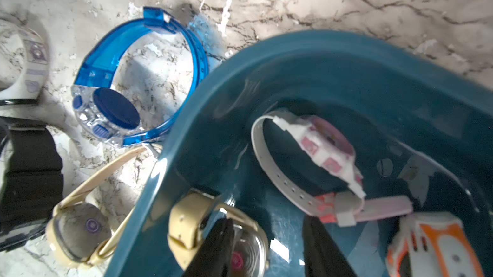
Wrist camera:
If this image is rotated 90 degrees counterclockwise, would the blue watch at (113, 106) end up above or below the gripper?
1. above 2. below
=> 2
If someone crossed the black watch at (30, 165) over to the gripper's opposite side, would it move right or left as seen by the camera?
1. right 2. left
=> 1
To correct an aim that landed on the pink watch at (324, 149) when the black watch at (30, 165) was the target, which way in the image should it move, left or right?
1. right 2. left
=> 2
Would pulling the blue watch at (113, 106) to the left bring it closer to the centre of the photo?
1. yes 2. no
=> 2
A card covers exactly one half of the image, left or right. Which half must it be if the pink watch at (324, 149) is hidden?
1. right 2. left
=> 1
Which side of the tan watch at (80, 228), right or left, should a spoon go if it must sit between the tan watch at (80, 228) and the cream watch at (188, 228) in the picture?
1. left 2. right
=> 2
